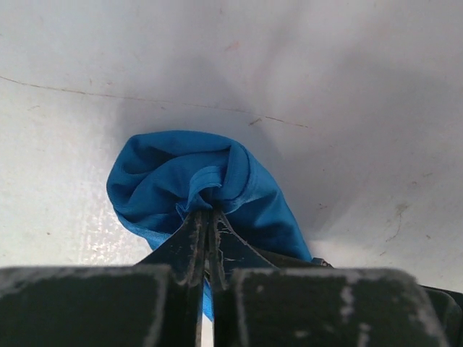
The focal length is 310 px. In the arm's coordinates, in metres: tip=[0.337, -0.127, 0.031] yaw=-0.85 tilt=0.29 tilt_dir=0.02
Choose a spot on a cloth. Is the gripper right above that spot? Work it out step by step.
Cloth: at (184, 171)
Where the gripper would land: (201, 183)
Offset right in the picture ≈ -0.011 m
Offset up in the picture ≈ 0.024 m
Picture right, in the arm's axes = (cos(yaw), sin(yaw)) = (cos(-0.85), sin(-0.85)) = (0.660, -0.751)
Picture up, in the arm's axes = (-sin(yaw), cos(yaw)) = (0.751, 0.660)
Move = offset right · picture right + offset up · picture up = -0.011 · (0.660, -0.751) + 0.024 · (0.751, 0.660) = (0.011, 0.024) m
Target = tip + move = (0.337, -0.127) + (0.011, 0.024) = (0.348, -0.103) m
Distance to move = √(0.011² + 0.024²) = 0.026 m
Lined up (within 0.02 m)? 0.026 ≥ 0.02, so no
